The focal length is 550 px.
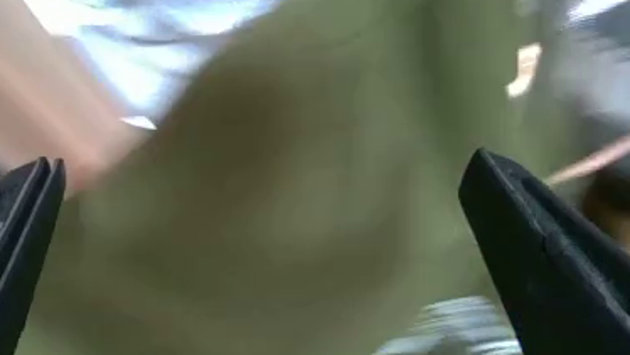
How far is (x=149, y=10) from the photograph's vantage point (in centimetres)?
52.9

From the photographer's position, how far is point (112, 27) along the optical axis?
0.576 m

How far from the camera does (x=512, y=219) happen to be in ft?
0.344

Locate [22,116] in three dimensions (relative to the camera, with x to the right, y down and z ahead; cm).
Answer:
(-40.8, -8.7, 72.0)

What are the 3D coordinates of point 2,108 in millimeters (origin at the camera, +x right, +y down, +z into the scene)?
(-419, -95, 687)

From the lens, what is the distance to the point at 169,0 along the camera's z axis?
49.7 cm

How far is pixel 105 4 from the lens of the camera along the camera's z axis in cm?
54.0

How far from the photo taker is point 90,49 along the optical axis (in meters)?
0.631

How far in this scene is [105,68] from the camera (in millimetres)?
652

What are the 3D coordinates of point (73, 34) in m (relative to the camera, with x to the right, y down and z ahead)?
(-0.282, -0.169, 0.614)

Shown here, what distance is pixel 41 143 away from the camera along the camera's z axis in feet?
2.484

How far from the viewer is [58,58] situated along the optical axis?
640 mm
